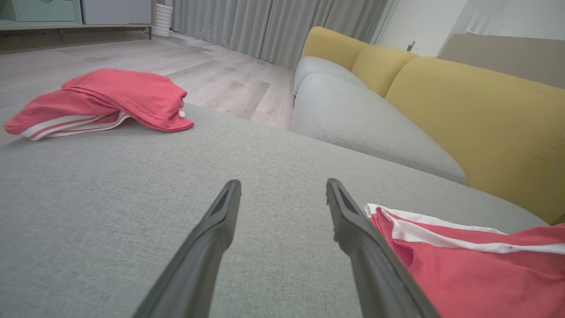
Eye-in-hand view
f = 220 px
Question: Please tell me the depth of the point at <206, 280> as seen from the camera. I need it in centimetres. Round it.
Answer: About 6 centimetres

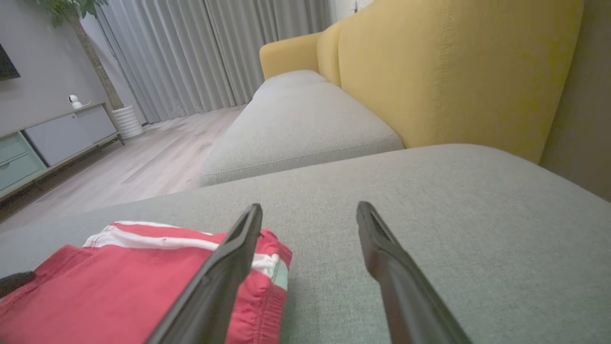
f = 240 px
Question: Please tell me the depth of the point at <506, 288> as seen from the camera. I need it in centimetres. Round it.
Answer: About 18 centimetres

